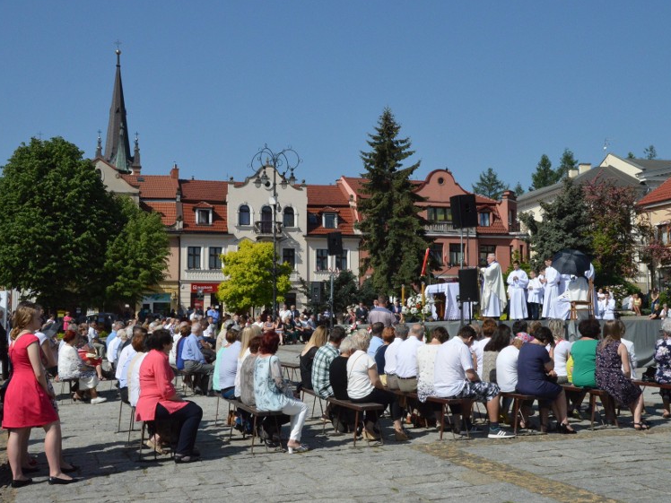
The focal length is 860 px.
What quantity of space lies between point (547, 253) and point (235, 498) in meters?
45.6

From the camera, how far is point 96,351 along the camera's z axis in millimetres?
21520

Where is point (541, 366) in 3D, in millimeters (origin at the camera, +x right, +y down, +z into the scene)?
(2788, 1555, 11563)

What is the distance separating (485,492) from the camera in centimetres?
784

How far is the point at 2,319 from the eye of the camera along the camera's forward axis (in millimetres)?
17479

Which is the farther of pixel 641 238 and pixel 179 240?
pixel 179 240

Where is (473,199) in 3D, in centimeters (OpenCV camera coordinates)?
(290, -110, 1799)

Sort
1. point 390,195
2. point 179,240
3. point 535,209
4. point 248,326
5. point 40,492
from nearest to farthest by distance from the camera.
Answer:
1. point 40,492
2. point 248,326
3. point 390,195
4. point 179,240
5. point 535,209

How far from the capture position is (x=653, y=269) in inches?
2083

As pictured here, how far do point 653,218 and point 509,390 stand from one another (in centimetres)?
4940

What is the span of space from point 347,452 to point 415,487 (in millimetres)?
2302

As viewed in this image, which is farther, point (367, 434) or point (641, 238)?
point (641, 238)

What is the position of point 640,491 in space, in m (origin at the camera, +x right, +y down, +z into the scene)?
(2.79, 2.20, 7.80)

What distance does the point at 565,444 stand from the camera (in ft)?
35.2

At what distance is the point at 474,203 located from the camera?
57.6 ft

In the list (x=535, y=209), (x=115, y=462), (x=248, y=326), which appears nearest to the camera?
(x=115, y=462)

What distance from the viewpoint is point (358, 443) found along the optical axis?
36.7ft

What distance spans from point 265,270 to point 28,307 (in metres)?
51.2

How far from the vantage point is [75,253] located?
4831cm

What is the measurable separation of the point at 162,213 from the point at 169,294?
6327mm

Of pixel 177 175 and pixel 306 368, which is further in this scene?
pixel 177 175

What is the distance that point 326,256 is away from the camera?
70.0 m

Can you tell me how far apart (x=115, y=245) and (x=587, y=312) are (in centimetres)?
3255
